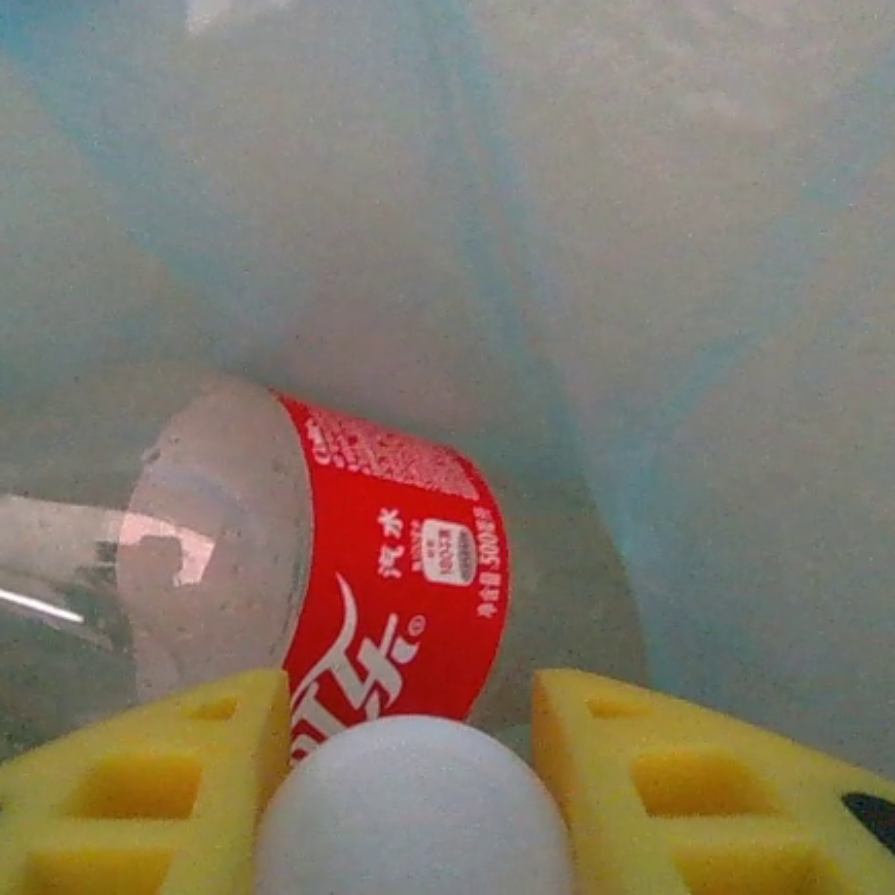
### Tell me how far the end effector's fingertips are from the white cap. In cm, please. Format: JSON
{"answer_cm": 2.5}

